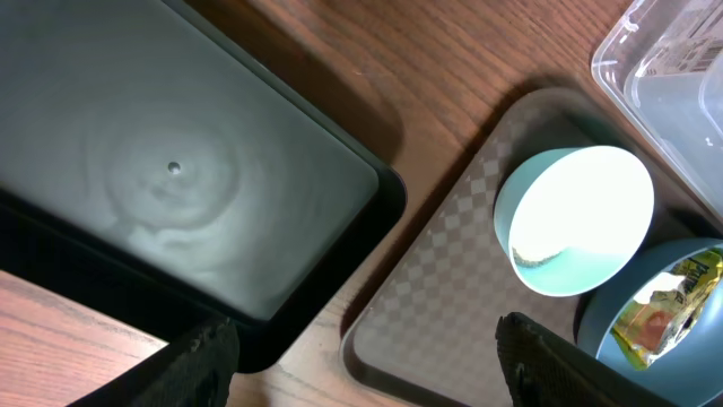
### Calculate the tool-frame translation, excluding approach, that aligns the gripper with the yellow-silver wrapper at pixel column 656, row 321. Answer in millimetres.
260 millimetres right; 163 millimetres down

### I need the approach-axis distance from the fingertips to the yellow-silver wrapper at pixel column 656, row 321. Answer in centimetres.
Roughly 17.3 centimetres

